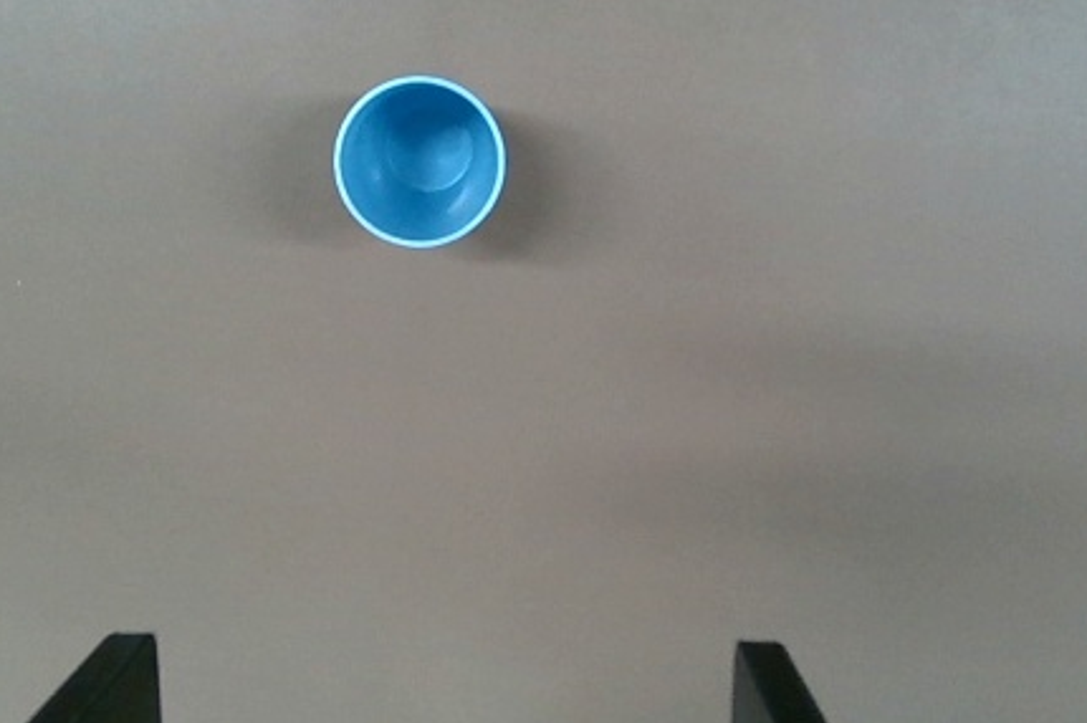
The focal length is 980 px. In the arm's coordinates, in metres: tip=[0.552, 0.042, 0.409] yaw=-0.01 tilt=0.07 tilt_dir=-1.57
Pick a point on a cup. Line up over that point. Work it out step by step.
Cup: at (423, 163)
Spot straight below the gripper: (493, 274)
Offset right in the picture ≈ -0.038 m
Offset up in the picture ≈ 0.065 m
Picture right, in the arm's axes = (cos(yaw), sin(yaw)) = (cos(-0.01), sin(-0.01)) = (1.000, -0.010)
Picture up, in the arm's axes = (-sin(yaw), cos(yaw)) = (0.010, 1.000)
Move = offset right · picture right + offset up · picture up = -0.038 · (1.000, -0.010) + 0.065 · (0.010, 1.000) = (-0.037, 0.065) m
Target = tip + move = (0.552, 0.042) + (-0.037, 0.065) = (0.515, 0.107) m
Length of the move = √((-0.037)² + 0.065²) = 0.075 m
Lined up before moving (within 0.02 m)? 0.075 ≥ 0.02, so no
